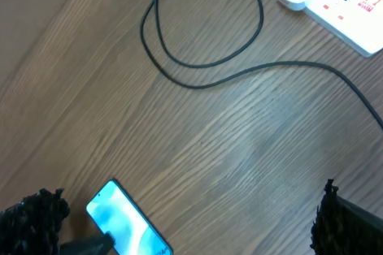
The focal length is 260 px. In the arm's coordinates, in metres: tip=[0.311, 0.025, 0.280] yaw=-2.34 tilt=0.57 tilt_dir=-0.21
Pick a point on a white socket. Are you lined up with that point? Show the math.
White socket: at (349, 1)
Going straight down, the gripper lands at: (260, 143)
Error right in the picture ≈ 0.110 m
Error up in the picture ≈ 0.181 m
Picture right, in the arm's axes = (cos(yaw), sin(yaw)) = (cos(-2.34), sin(-2.34)) = (-0.696, -0.718)
Picture up, in the arm's axes = (-sin(yaw), cos(yaw)) = (0.718, -0.696)
Move = error right * picture right + error up * picture up = 0.110 * (-0.696, -0.718) + 0.181 * (0.718, -0.696) = (0.053, -0.205) m
Goal = tip + move = (0.311, 0.025) + (0.053, -0.205) = (0.364, -0.180) m
Distance to move = sqrt(0.053^2 + (-0.205)^2) = 0.212 m
Lined up (within 0.02 m)? 0.212 >= 0.02, so no
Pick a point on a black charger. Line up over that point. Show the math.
Black charger: at (292, 64)
Going straight down, the gripper lands at: (260, 143)
Error right in the picture ≈ 0.044 m
Error up in the picture ≈ 0.111 m
Picture right, in the arm's axes = (cos(yaw), sin(yaw)) = (cos(-2.34), sin(-2.34)) = (-0.696, -0.718)
Picture up, in the arm's axes = (-sin(yaw), cos(yaw)) = (0.718, -0.696)
Move = error right * picture right + error up * picture up = 0.044 * (-0.696, -0.718) + 0.111 * (0.718, -0.696) = (0.049, -0.109) m
Goal = tip + move = (0.311, 0.025) + (0.049, -0.109) = (0.360, -0.084) m
Distance to move = sqrt(0.049^2 + (-0.109)^2) = 0.120 m
Lined up already (within 0.02 m)? 0.120 >= 0.02, so no
